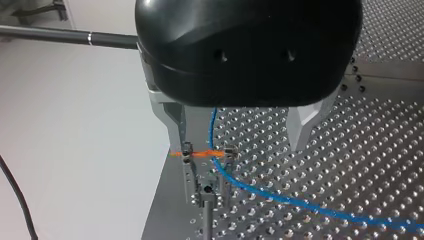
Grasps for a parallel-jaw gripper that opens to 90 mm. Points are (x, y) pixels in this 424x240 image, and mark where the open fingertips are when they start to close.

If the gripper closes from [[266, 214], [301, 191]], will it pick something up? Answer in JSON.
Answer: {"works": false, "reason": "slips"}

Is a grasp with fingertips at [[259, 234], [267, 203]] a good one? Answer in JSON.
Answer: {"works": false, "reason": "misses"}

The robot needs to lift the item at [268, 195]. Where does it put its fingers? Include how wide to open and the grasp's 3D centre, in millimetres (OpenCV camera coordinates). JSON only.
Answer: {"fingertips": [[276, 221], [292, 185]], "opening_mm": 55, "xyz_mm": [79, 83, 346]}

